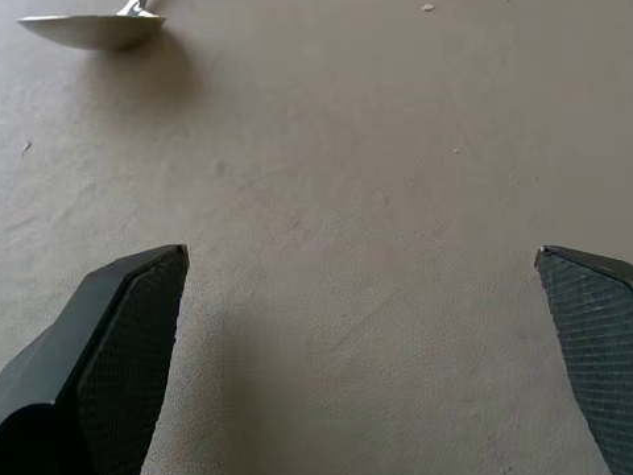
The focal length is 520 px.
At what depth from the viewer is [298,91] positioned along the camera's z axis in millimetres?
150

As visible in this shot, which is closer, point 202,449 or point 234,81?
point 202,449

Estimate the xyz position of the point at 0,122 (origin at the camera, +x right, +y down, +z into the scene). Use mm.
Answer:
(-92, -34, 148)

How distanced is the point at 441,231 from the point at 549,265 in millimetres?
30

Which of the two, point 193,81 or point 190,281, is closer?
point 190,281

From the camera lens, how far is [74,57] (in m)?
0.16

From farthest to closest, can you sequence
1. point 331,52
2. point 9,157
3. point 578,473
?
point 331,52 → point 9,157 → point 578,473

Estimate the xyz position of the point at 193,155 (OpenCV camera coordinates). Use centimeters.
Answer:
(-3.3, -2.2, 13.8)

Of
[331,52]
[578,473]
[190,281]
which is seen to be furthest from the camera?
[331,52]

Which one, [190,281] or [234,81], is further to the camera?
[234,81]

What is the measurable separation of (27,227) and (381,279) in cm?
8.6

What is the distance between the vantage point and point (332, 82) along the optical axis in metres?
0.15

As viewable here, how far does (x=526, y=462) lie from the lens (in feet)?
0.30

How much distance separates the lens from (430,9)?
16.9 centimetres

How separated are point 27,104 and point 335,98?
0.302 ft

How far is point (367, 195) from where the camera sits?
0.13 m

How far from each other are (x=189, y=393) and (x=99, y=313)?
38mm

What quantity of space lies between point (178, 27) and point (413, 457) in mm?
148

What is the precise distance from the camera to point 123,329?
0.07m

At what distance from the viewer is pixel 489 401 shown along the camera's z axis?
98 millimetres

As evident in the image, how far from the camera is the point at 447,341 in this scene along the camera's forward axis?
0.344ft

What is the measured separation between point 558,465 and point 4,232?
0.424ft

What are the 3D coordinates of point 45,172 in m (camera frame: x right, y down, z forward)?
(-0.072, -0.017, 0.136)
